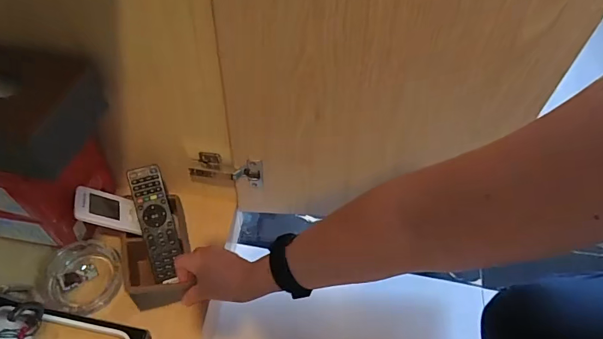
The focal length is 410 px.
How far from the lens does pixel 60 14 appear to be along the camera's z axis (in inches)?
17.09

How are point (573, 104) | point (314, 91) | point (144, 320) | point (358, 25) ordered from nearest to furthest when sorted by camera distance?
1. point (573, 104)
2. point (358, 25)
3. point (314, 91)
4. point (144, 320)

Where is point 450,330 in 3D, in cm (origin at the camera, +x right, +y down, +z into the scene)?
(20.9, 23.2, 62.0)

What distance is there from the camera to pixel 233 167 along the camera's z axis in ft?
1.931

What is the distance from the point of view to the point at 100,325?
0.481 meters

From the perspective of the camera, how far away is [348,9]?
0.397 meters

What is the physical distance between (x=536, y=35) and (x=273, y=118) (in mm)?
276

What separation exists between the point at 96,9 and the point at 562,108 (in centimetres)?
44.0

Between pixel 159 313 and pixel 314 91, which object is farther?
pixel 159 313

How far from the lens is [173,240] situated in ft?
1.779

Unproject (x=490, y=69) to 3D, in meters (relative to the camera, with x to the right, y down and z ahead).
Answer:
(0.183, -0.099, 0.442)

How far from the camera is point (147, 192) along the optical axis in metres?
0.540

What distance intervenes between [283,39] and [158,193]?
0.888 ft

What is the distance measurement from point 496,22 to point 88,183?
1.782 feet

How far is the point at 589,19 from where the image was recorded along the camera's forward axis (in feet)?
1.342

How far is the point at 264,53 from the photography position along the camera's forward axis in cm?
44.4

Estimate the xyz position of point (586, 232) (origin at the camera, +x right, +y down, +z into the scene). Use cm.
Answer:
(18.4, 4.2, 29.8)

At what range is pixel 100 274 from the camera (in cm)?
55.8

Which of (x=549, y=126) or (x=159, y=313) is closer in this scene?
(x=549, y=126)

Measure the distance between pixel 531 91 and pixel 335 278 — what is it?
274 mm

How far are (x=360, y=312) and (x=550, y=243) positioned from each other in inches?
14.51

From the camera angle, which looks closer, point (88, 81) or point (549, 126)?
point (549, 126)

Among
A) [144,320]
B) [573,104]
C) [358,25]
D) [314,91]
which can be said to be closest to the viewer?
[573,104]
